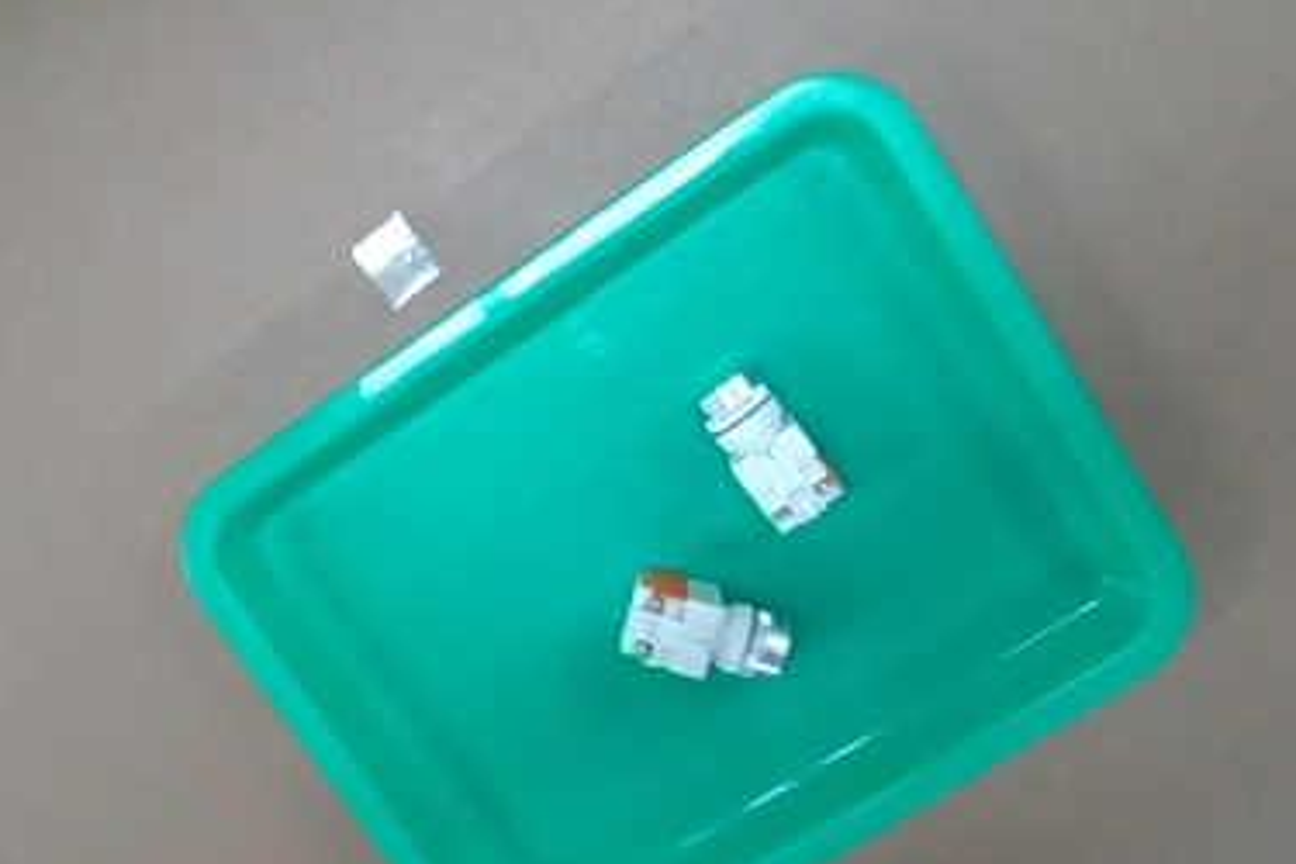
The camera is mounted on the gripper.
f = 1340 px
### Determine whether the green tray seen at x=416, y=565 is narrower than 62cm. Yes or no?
Yes.

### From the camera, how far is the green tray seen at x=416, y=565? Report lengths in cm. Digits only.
55

